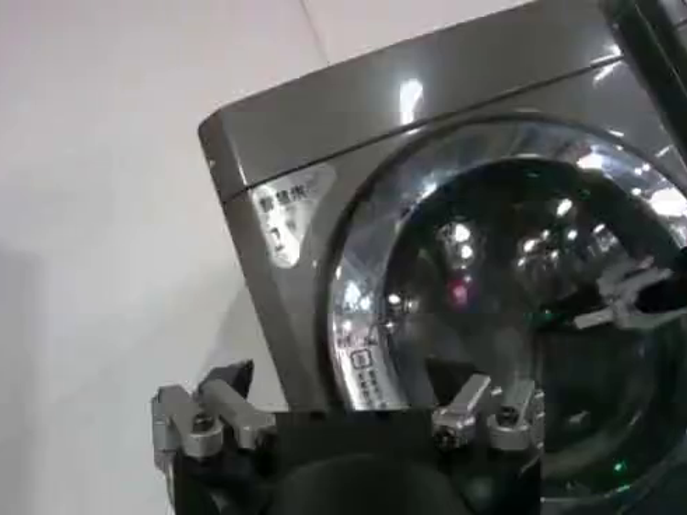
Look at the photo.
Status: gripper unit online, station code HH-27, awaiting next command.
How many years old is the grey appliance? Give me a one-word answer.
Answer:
Unknown
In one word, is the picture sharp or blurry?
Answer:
Blurry
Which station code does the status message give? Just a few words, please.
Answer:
Station code HH-27
Which one is closer up, the door at column 518, row 265 or the spot at pixel column 3, row 438?
Answer:
The door at column 518, row 265, I think.
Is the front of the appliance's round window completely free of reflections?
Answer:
No, it shows many reflections.
Now find how far the spot at pixel column 293, row 198 is from the door at column 518, row 265.
Answer:
Roughly 13.4 inches in a straight line.
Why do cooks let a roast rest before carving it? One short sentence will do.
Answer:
Resting helps the meat hold on to its juices when it is cut.
